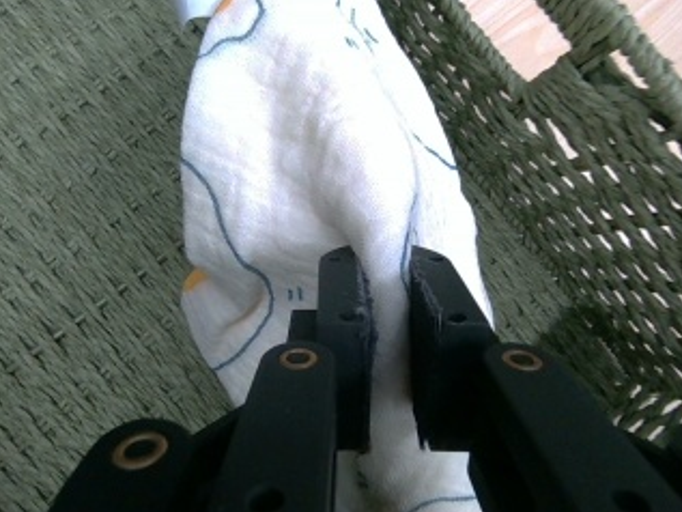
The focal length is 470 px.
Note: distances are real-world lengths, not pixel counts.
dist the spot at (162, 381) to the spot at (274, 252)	0.109 m
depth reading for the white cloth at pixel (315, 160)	0.108 m
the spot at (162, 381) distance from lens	0.198 m
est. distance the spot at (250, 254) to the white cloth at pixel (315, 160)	0.034 m
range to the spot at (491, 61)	0.161 m
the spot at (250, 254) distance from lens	0.127 m
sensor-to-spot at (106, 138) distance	0.202 m
